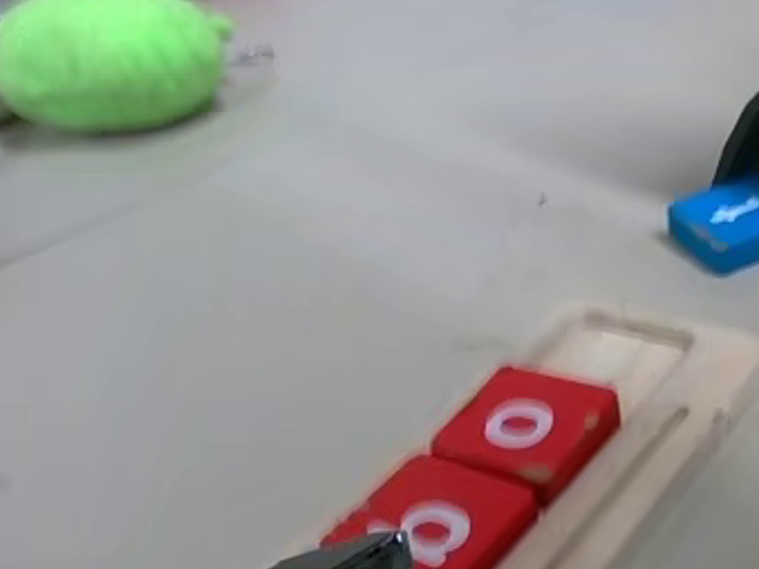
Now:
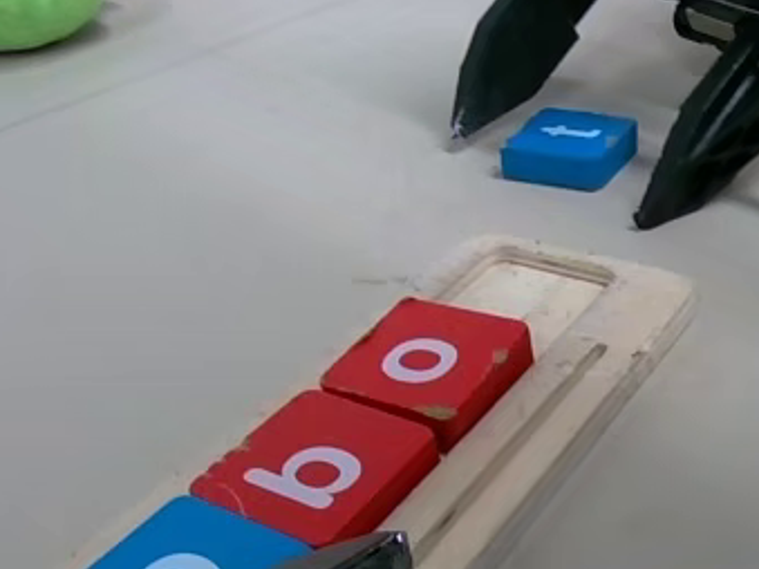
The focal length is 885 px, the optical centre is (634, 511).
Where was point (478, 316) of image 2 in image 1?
[569, 383]
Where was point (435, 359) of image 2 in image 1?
[532, 425]
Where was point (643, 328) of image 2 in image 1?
[722, 389]
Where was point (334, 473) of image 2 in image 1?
[445, 533]
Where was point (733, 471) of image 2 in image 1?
out of view
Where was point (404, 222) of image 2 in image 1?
[497, 288]
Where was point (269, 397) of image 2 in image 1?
[382, 458]
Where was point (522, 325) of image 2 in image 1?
[610, 391]
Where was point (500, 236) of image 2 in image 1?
[588, 302]
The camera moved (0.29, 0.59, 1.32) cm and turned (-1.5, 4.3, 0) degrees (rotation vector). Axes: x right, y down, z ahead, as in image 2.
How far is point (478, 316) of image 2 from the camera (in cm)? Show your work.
Match in image 1: (569, 383)
Lens distortion: small
With the camera's turn undone = (569, 383) rotated by (1.5, -4.3, 0) degrees = (501, 358)
Shift in y = 358 - 316 = 42 px
Pixels from centre = 358 - 511 = -153 px
Depth = (focal length * move down - pixels from centre * move ahead) / shift = (885 * 0.59 - (-153) * 1.32) / 42 = (522.15 - (-201.96)) / 42 = 724.11 / 42 = 17.2 cm
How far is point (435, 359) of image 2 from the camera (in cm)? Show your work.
Match in image 1: (532, 425)
Lens distortion: small
With the camera's turn undone = (532, 425) rotated by (1.5, -4.3, 0) degrees = (464, 400)
Shift in y = 400 - 359 = 41 px
Pixels from centre = 400 - 511 = -111 px
Depth = (focal length * move down - pixels from centre * move ahead) / shift = (885 * 0.59 - (-111) * 1.32) / 41 = (522.15 - (-146.52)) / 41 = 668.67 / 41 = 16.3 cm
